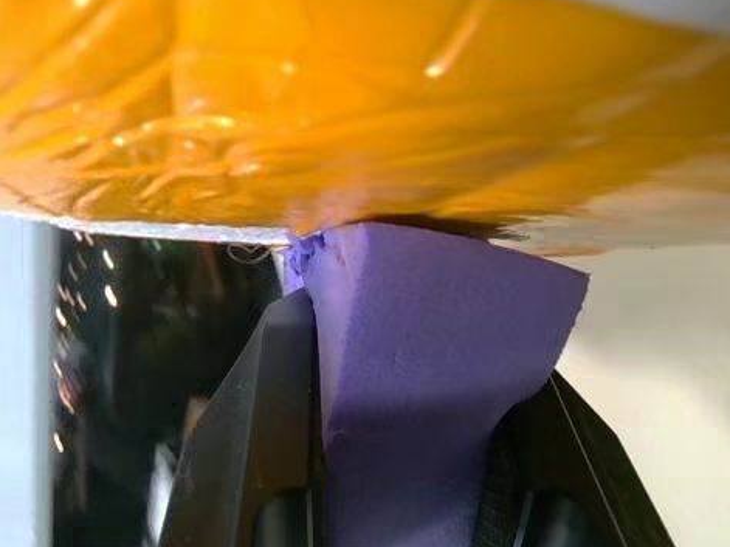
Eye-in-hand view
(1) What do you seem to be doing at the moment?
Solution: I seem to be pressing or wiping a held piece of foam against a glossy surface.
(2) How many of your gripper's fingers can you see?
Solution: I can see two fingers.
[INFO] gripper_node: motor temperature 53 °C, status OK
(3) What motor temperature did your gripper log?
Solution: The logged motor temperature is 53 °C.
(4) Which is more close to camera, the point at (413,434) or the point at (699,106)?
Solution: The point at (699,106)
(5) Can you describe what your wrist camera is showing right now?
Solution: I see a purple foam piece held between two dark gripper fingers, with its end up against a shiny, wrinkled orange surface. To the left is a dark, blurry area with small bright glints, and to the right is a plain pale surface.
(6) Let me know the depth of the purple foam block at (428,392). Measure in cm. No need to be exact. Don't use digits.
Solution: Seven centimetres
(7) Is the separation between the point at (490,431) and the camera under 10 centimetres?
Solution: Yes
